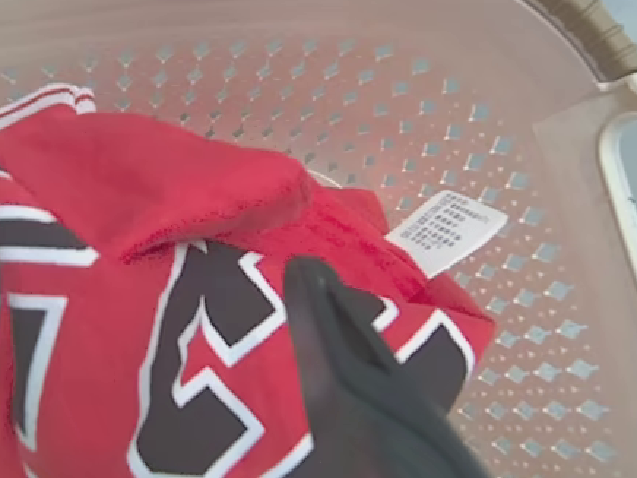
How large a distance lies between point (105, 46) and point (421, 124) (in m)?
0.100

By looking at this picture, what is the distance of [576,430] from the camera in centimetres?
21.6

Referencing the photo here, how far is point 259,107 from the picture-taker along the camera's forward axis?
0.803ft

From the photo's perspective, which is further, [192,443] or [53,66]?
[53,66]

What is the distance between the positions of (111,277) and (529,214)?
133 mm

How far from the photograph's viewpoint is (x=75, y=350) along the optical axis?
0.119 meters

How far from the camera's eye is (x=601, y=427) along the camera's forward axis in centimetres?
20.9

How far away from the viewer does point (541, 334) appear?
0.731 feet

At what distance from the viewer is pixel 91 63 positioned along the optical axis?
20.9 centimetres

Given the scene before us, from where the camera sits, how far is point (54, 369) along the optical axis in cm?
11.8

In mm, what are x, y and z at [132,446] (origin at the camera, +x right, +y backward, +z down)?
(-31, -122, 35)

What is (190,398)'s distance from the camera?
0.408ft

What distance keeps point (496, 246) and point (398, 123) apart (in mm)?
47

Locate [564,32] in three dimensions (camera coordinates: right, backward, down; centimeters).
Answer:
(6.0, -19.1, -5.1)

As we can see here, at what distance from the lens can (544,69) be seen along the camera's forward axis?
200 mm

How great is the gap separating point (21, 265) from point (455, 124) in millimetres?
145

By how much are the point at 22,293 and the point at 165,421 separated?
0.032 metres

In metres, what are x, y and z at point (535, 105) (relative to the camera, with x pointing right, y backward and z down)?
(0.057, -0.205, -0.036)

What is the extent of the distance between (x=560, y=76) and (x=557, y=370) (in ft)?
0.262
